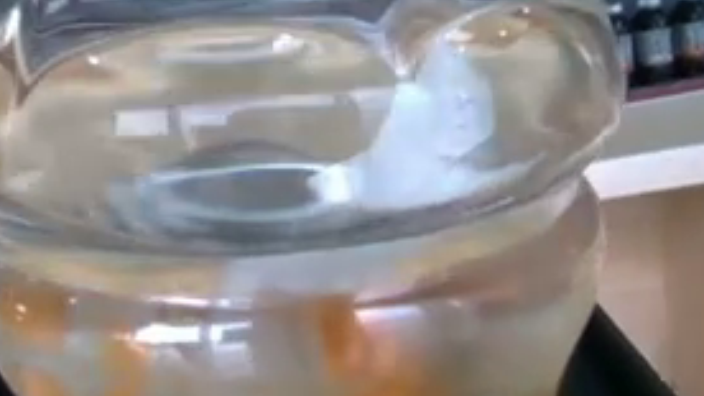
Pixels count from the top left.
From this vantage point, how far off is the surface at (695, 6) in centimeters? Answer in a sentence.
Along the camera's viewing axis, the surface at (695, 6) is 167.1 cm out.
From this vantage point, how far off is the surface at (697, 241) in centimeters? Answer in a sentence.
Along the camera's viewing axis, the surface at (697, 241) is 44.9 cm out.
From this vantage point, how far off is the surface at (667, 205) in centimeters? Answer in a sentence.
Along the camera's viewing axis, the surface at (667, 205) is 48.1 cm out.
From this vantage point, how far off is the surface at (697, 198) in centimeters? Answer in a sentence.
Along the camera's viewing axis, the surface at (697, 198) is 44.3 cm out.
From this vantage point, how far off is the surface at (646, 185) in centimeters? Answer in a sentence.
Along the camera's viewing axis, the surface at (646, 185) is 39.8 cm out.
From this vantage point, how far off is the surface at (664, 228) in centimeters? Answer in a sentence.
Along the camera's viewing axis, the surface at (664, 228) is 48.8 cm out.
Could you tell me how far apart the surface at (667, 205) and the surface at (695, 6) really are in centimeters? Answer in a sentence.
The vector from the surface at (667, 205) to the surface at (695, 6) has a length of 132.0 cm.
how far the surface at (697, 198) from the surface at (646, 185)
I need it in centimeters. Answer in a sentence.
From the surface at (697, 198) to the surface at (646, 185) it is 6.0 cm.
